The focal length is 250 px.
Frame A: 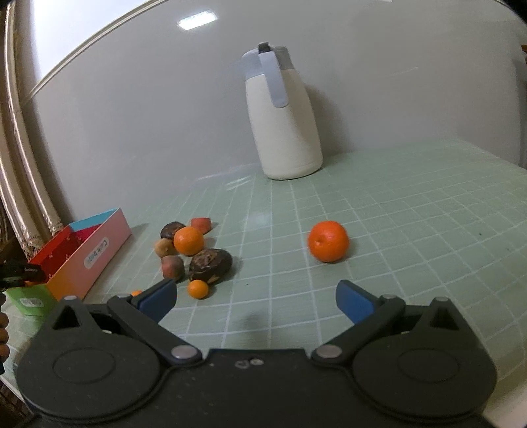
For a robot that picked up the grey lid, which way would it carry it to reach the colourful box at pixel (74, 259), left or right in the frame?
Left
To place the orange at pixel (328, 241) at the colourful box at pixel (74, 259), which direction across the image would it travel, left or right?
Left
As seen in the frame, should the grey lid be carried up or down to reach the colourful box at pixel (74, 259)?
Down
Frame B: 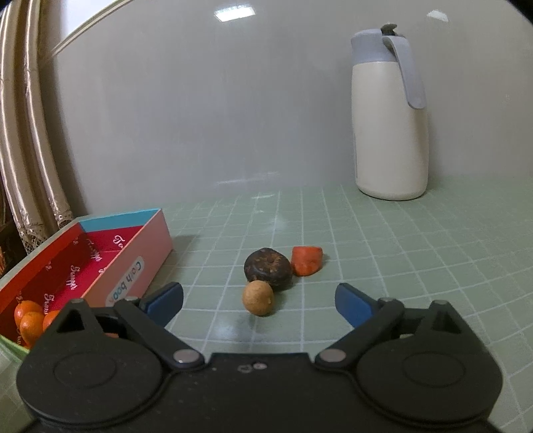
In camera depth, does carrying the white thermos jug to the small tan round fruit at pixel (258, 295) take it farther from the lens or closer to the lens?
Closer
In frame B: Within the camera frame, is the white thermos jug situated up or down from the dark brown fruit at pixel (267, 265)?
Up
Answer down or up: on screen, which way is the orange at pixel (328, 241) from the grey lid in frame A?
Down
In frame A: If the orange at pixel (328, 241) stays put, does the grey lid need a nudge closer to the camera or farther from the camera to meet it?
Closer
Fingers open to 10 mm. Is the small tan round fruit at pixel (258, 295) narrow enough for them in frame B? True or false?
False
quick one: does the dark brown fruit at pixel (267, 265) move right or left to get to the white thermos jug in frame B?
Right
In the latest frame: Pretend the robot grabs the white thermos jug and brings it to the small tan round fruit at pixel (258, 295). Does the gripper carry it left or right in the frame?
Left
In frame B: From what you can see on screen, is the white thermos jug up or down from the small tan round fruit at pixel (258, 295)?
Up
